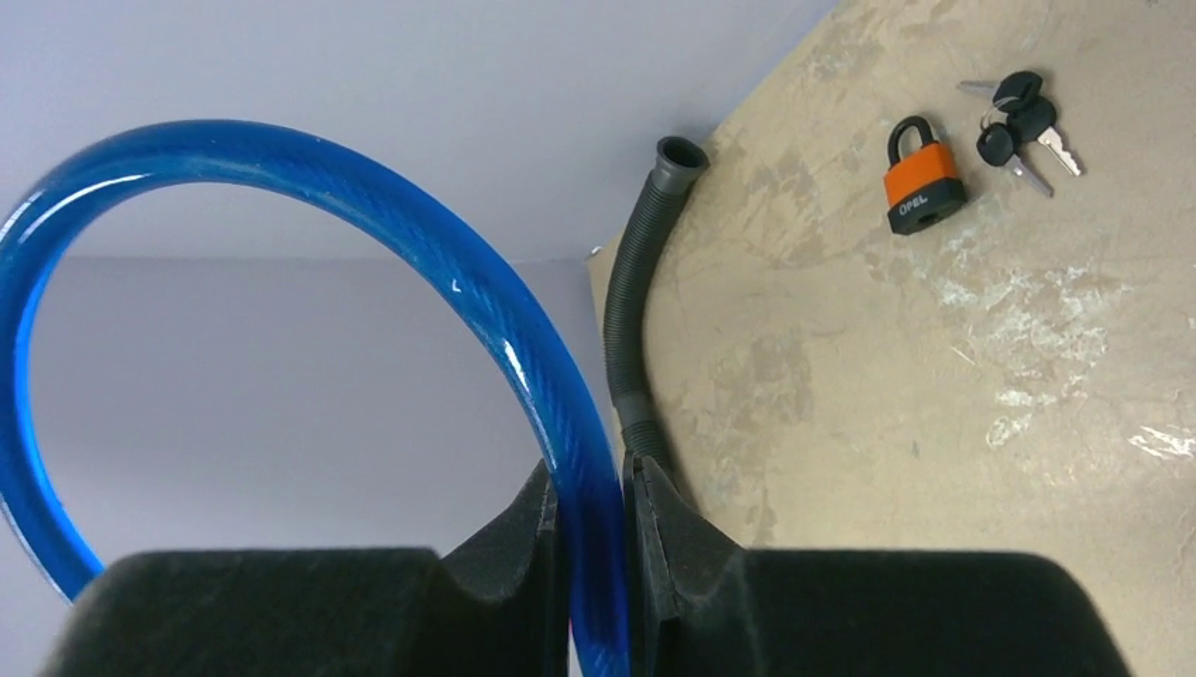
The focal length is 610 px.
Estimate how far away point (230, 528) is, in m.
0.678
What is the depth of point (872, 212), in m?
0.438
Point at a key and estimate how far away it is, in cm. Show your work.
Pixel: (1031, 120)
Edges: (1024, 108), (1082, 172)
Span in pixels = sqrt((1082 - 1024)^2 + (172 - 108)^2) = 86 px
Physical span: about 4.7 cm
Depth = focal length * physical span / span in pixels = 610 * 4.7 / 86 = 33.3 cm
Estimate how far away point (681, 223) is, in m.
0.669
